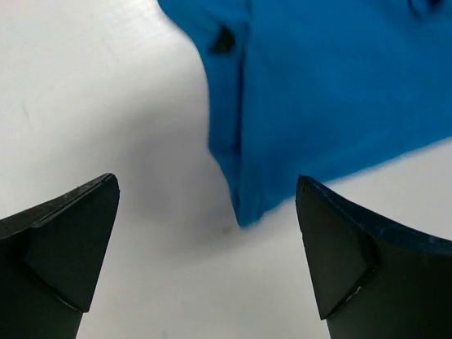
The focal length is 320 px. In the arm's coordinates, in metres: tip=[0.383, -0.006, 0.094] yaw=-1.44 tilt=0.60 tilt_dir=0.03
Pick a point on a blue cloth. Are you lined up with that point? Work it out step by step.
Blue cloth: pixel (352, 69)
Spot straight below the gripper: (202, 137)
Gap right in the picture ≈ 0.100 m
Gap up in the picture ≈ 0.048 m
Picture right, in the arm's axes = (cos(yaw), sin(yaw)) = (cos(-1.44), sin(-1.44)) = (0.130, -0.991)
Picture up, in the arm's axes = (-sin(yaw), cos(yaw)) = (0.991, 0.130)
Move = gap right * picture right + gap up * picture up = 0.100 * (0.130, -0.991) + 0.048 * (0.991, 0.130) = (0.061, -0.093) m
New position = tip + move = (0.383, -0.006) + (0.061, -0.093) = (0.444, -0.099) m
Distance to move = sqrt(0.061^2 + (-0.093)^2) = 0.111 m
Lined up (within 0.02 m)? 0.111 >= 0.02, so no
